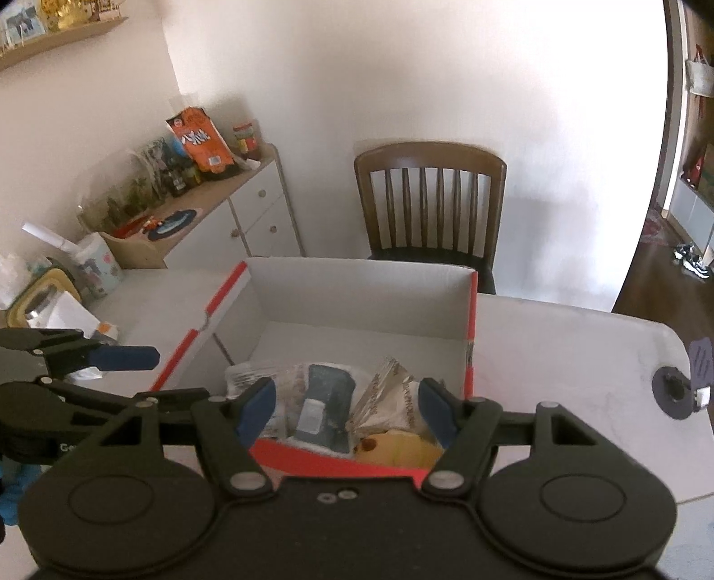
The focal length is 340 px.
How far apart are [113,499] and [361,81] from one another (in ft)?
3.34

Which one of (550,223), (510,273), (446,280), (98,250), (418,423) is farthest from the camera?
(510,273)

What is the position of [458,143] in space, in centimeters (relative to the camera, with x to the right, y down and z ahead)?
(29.6, -43.0, 88.2)

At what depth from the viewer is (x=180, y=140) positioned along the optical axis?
0.87 meters

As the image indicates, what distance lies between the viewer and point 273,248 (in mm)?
1088

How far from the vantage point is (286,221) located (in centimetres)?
115.4

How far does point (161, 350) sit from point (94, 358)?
0.31 meters

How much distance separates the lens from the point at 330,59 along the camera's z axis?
0.80 m

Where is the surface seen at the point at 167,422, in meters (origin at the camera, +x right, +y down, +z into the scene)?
(-0.052, 0.036, 0.076)

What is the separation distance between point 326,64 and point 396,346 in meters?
0.85

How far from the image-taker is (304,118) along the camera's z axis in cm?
95.2

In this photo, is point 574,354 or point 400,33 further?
point 400,33

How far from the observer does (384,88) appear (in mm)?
830

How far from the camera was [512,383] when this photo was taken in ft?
1.09

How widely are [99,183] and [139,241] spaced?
29.7 cm

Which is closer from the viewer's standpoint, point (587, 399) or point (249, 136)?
point (587, 399)

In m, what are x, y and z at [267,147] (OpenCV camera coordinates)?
(-0.298, -0.482, 1.028)

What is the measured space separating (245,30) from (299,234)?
2.579 ft

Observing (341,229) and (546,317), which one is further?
(341,229)

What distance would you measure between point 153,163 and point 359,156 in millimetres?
656

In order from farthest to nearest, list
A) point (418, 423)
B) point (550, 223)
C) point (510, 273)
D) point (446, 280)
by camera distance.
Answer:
point (510, 273) > point (550, 223) > point (446, 280) > point (418, 423)

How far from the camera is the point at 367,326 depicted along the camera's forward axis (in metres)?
0.41

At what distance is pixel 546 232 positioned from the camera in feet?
3.19
